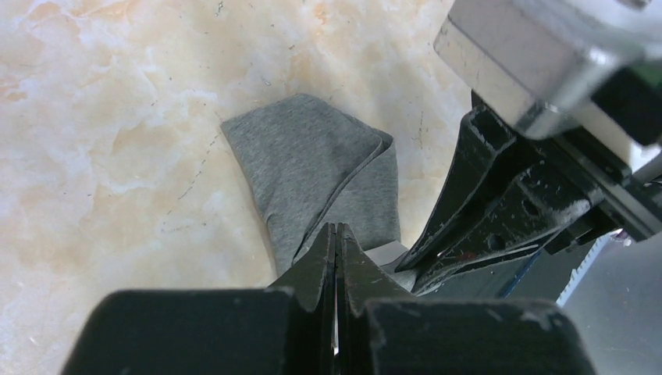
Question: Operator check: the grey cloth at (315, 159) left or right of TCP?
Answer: left

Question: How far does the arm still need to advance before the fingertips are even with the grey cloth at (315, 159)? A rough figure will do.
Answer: 8 centimetres

